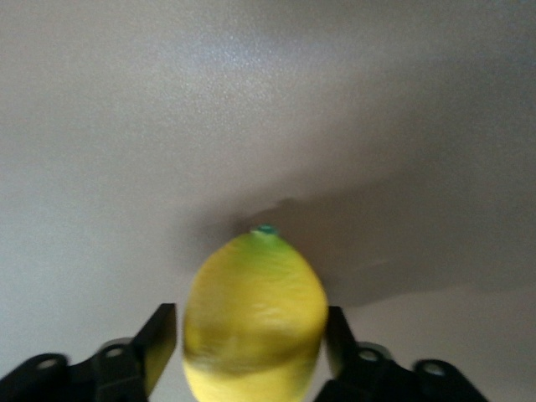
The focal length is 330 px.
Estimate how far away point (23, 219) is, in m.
0.186
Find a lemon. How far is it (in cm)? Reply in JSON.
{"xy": [255, 314], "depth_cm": 12.0}
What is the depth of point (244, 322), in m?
0.119
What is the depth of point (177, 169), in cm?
15.2
